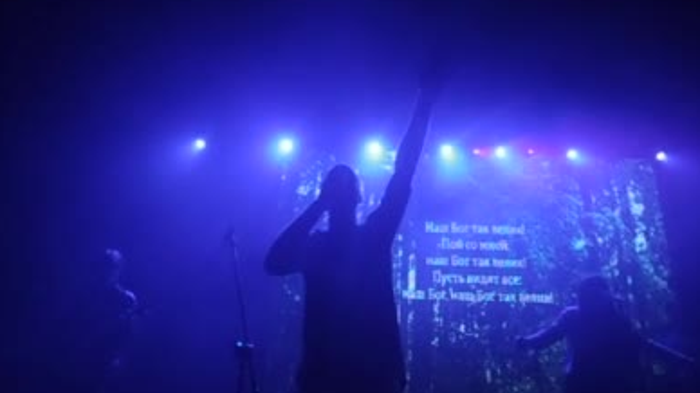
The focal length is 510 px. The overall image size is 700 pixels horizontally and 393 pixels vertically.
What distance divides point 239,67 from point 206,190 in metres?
1.93

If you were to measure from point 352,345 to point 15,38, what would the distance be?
19.3ft

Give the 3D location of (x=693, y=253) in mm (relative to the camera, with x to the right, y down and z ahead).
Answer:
(4845, 805, 7073)

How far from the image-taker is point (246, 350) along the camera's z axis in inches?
125

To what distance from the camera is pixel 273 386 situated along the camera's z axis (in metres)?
6.30

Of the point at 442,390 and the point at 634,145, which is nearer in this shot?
the point at 442,390

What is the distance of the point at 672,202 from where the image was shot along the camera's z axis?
743cm

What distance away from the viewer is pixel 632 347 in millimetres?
3718

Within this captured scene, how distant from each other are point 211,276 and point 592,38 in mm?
5502

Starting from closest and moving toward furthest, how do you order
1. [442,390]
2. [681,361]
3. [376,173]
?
1. [681,361]
2. [442,390]
3. [376,173]

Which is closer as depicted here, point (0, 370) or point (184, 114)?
point (0, 370)

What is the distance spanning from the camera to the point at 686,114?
6945 mm

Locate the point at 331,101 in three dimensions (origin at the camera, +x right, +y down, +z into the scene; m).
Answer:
(-0.25, -1.27, 7.05)

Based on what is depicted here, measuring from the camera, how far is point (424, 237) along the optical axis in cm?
670

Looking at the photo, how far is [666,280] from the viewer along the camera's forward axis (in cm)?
656

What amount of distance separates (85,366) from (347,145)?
4.42m

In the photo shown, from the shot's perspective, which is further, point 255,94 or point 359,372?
point 255,94

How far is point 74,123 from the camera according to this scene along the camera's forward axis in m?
6.98

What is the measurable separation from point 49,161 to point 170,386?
3.32m

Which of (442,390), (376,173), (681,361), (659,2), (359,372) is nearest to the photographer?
(359,372)

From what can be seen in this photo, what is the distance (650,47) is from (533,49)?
1.33 m

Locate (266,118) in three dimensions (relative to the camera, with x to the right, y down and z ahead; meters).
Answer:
(-1.18, -1.10, 7.39)

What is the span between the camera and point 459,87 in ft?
20.8
